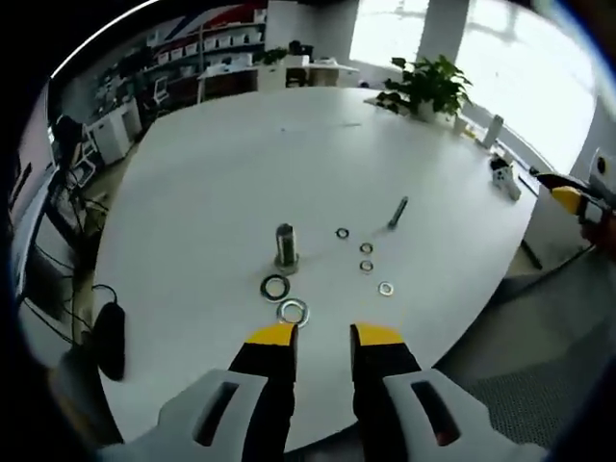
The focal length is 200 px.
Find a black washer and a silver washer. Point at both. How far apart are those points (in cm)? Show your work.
Black washer: at (270, 278), depth ~ 23.7 cm
Silver washer: at (292, 302), depth ~ 22.1 cm
Difference across the image ~ 3.7 cm
Depth difference = 23.7 - 22.1 = 1.6 cm
Total distance = sqrt(difference across the image**2 + depth difference**2) = sqrt(3.7**2 + 1.6**2) = 4.0 cm
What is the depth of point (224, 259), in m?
0.25
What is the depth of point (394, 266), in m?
0.26
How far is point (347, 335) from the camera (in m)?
0.20
